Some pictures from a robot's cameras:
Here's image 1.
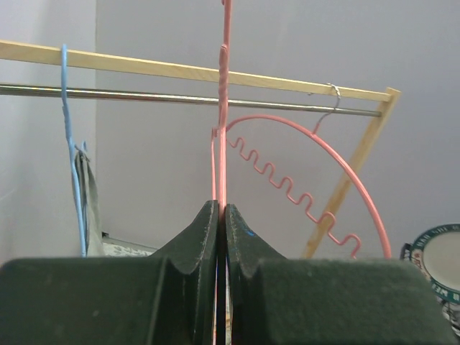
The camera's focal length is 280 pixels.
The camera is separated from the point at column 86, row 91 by 0.254 metres.
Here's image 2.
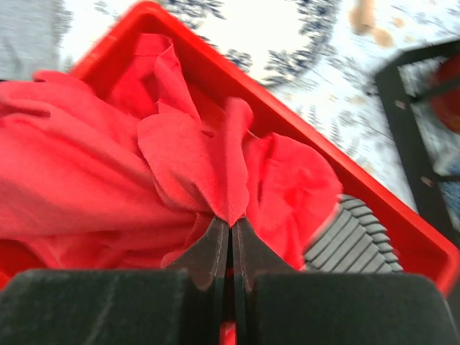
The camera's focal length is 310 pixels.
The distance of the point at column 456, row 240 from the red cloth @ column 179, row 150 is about 0.337 metres.
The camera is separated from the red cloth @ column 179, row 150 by 0.170 metres.
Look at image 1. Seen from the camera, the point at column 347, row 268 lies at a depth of 0.033 metres.
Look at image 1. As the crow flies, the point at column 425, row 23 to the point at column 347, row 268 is 0.728 metres.
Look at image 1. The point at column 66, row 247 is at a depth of 0.698 metres.
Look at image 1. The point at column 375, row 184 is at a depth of 0.727 metres.
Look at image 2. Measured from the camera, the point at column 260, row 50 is 0.393 metres away.
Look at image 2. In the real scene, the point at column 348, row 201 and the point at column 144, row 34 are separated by 0.267 metres, point to point.
